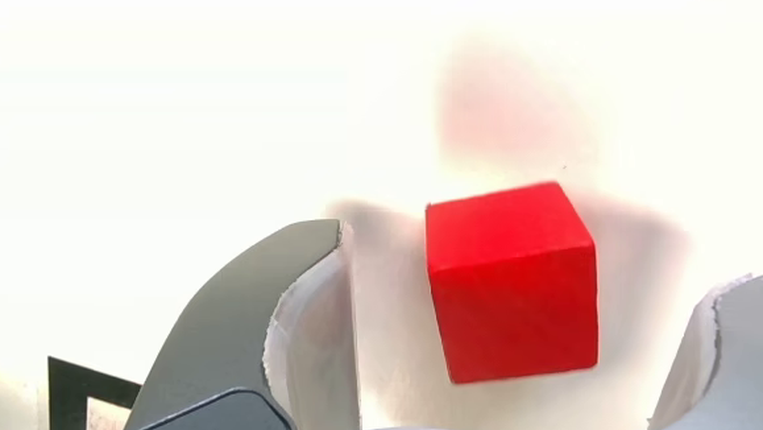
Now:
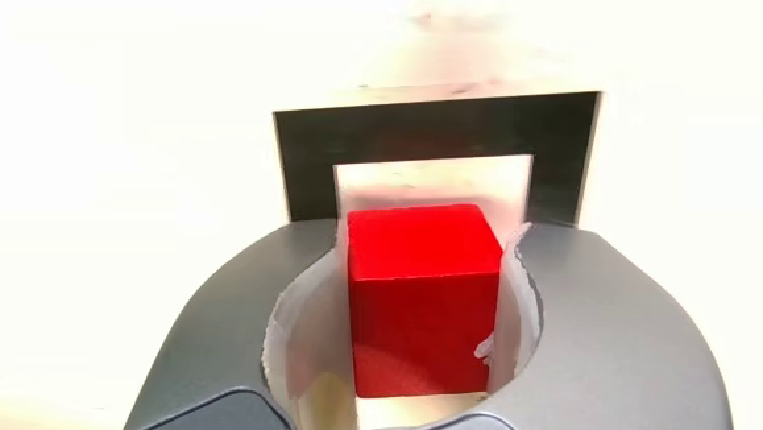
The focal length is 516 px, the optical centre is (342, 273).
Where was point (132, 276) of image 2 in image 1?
out of view
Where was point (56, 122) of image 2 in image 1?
out of view
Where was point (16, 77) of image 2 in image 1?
out of view
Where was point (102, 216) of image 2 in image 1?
out of view
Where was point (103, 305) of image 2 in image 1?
out of view
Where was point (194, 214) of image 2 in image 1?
out of view
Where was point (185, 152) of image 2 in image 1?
out of view
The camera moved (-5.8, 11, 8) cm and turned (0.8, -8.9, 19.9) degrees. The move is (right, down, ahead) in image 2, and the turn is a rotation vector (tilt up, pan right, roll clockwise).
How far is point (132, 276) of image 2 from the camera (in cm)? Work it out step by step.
Same point in image 1: out of view, so can't triangulate
Estimated depth: about 18.9 cm
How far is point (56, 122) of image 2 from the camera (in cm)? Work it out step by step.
Same point in image 1: out of view, so can't triangulate
Estimated depth: about 15.8 cm
